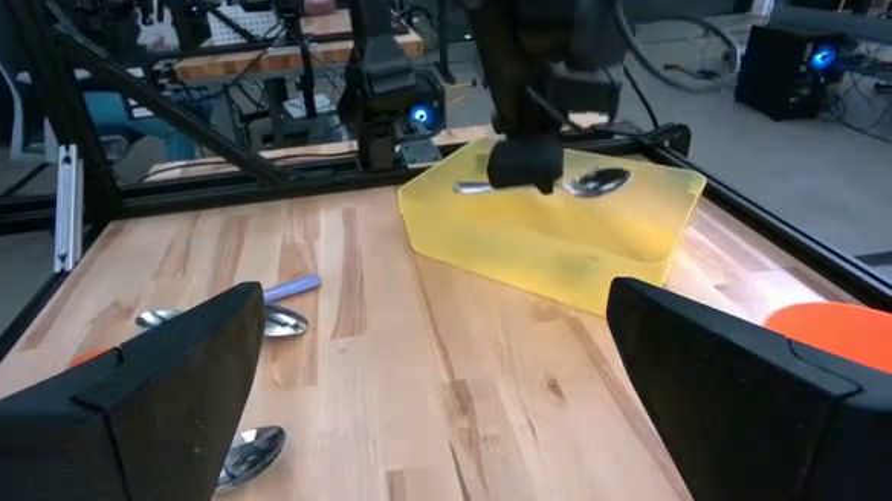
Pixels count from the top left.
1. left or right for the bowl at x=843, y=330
right
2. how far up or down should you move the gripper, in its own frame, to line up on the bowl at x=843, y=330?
down by 12.9 cm
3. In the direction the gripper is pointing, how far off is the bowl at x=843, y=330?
about 19.3 cm
